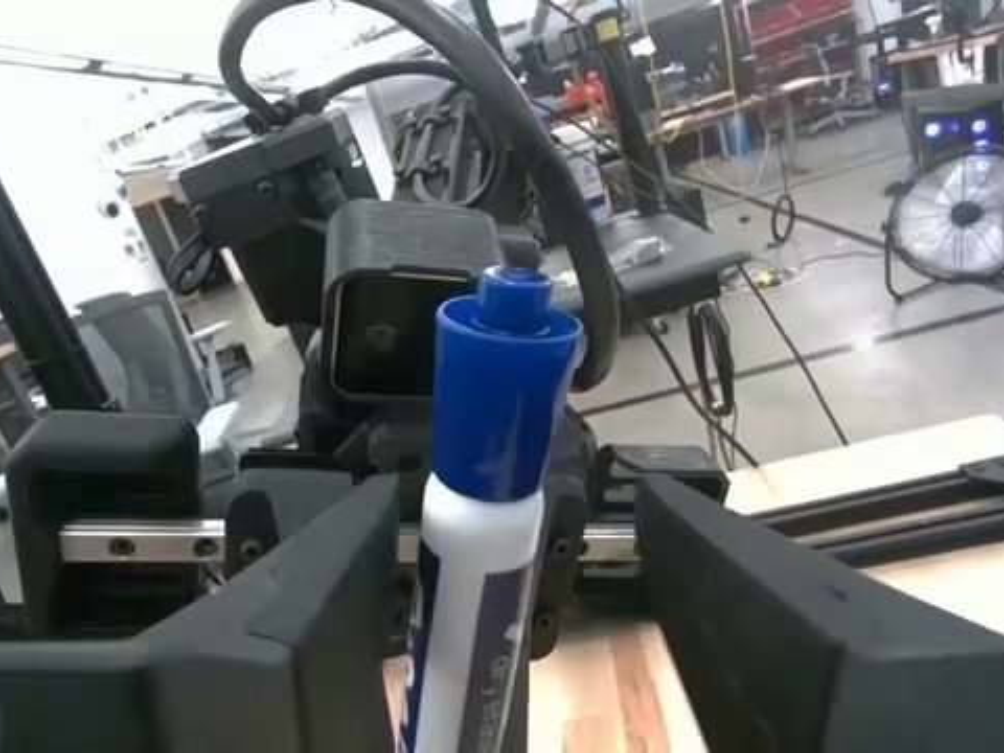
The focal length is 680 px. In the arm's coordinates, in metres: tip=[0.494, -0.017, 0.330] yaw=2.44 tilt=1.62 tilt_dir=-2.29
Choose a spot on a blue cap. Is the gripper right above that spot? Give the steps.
Blue cap: at (503, 388)
Spot straight below the gripper: (517, 495)
Offset right in the image: about 0.002 m
Offset up in the image: about -0.013 m, after correcting for the viewing angle (in raw pixels, the point is above the landing spot)
Image right, in the arm's axes = (cos(yaw), sin(yaw)) = (cos(2.44), sin(2.44)) = (-0.764, 0.645)
Image up, in the arm's axes = (-sin(yaw), cos(yaw)) = (-0.645, -0.764)
Move = offset right * image right + offset up * image up = 0.002 * (-0.764, 0.645) + (-0.013) * (-0.645, -0.764) = (0.007, 0.011) m
Goal = tip + move = (0.494, -0.017) + (0.007, 0.011) = (0.501, -0.006) m
Length of the move = sqrt(0.007^2 + 0.011^2) = 0.013 m
Lined up (within 0.02 m)? 0.013 < 0.02, so yes
